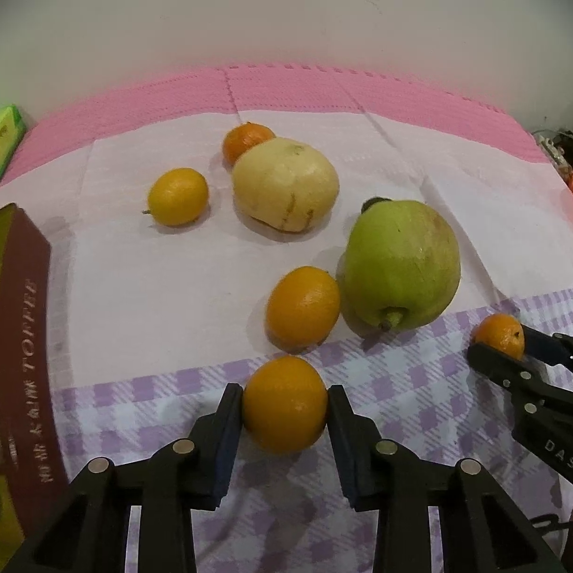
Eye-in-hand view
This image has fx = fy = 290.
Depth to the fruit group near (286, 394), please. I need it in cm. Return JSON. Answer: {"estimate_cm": 10.0}
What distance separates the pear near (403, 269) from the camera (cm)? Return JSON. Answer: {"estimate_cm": 11.2}
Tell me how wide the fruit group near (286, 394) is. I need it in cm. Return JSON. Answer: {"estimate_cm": 3.2}
